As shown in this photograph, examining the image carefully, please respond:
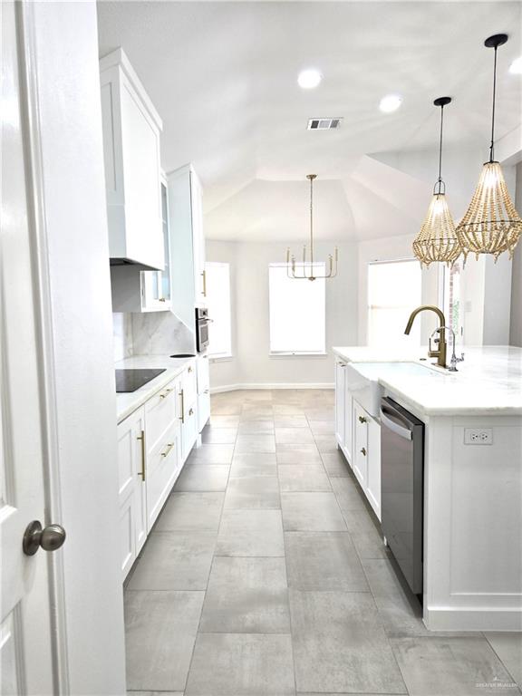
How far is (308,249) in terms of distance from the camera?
23.6 feet

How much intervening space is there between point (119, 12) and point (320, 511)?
119 inches

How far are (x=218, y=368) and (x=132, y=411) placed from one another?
4889mm

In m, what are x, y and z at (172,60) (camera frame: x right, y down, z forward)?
(-0.51, -1.66, 2.57)

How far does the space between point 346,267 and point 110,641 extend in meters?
6.57

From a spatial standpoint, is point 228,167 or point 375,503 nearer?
point 375,503

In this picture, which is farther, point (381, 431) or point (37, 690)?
point (381, 431)

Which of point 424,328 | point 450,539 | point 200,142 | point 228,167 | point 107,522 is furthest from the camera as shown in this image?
point 424,328

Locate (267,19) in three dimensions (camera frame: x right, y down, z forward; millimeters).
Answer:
(37, -1769, 2406)

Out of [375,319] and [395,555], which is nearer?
[395,555]

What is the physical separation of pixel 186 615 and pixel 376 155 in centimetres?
446

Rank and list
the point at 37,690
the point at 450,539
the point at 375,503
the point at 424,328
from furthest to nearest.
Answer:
the point at 424,328 → the point at 375,503 → the point at 450,539 → the point at 37,690

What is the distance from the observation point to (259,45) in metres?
2.63

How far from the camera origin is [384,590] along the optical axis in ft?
7.00

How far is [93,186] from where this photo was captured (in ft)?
3.68

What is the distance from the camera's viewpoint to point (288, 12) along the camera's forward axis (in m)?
2.35

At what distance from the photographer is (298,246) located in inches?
282

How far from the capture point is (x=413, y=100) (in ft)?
11.4

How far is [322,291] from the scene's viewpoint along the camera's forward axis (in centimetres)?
727

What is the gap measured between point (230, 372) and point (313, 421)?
228cm

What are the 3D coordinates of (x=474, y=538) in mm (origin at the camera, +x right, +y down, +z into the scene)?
(878, 785, 1839)

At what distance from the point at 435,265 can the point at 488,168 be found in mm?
3234

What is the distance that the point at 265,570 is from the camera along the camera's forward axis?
2318mm
